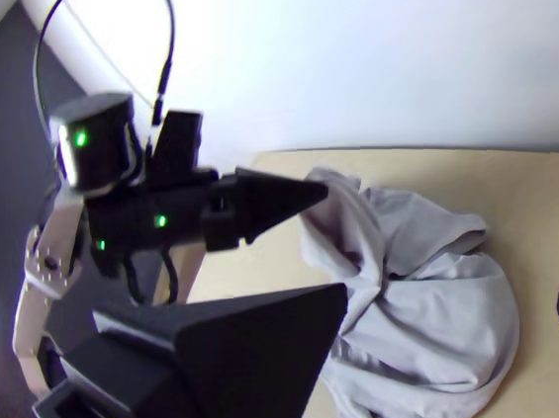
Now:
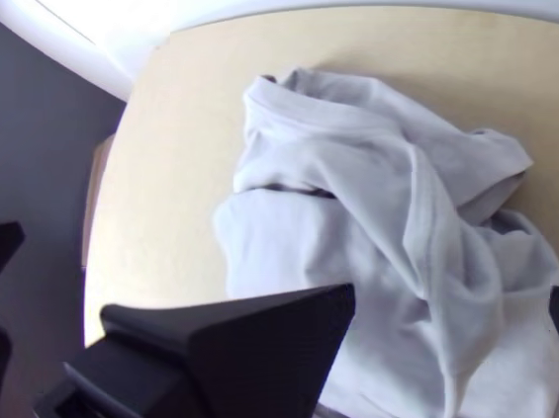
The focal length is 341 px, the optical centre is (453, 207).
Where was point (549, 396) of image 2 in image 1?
[496, 335]
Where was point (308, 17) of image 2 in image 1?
[374, 152]
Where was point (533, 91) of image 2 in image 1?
[498, 192]
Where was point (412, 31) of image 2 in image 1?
[435, 163]
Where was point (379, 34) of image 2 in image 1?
[417, 165]
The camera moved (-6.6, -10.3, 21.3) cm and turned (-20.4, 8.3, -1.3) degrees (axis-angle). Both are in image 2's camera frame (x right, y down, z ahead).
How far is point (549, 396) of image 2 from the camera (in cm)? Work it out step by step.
Match in image 1: (496, 335)
Lens distortion: too large to triangulate
Depth ≈ 17.3 cm
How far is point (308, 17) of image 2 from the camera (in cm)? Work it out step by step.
Match in image 1: (374, 152)
Lens distortion: too large to triangulate
Depth ≈ 31.2 cm
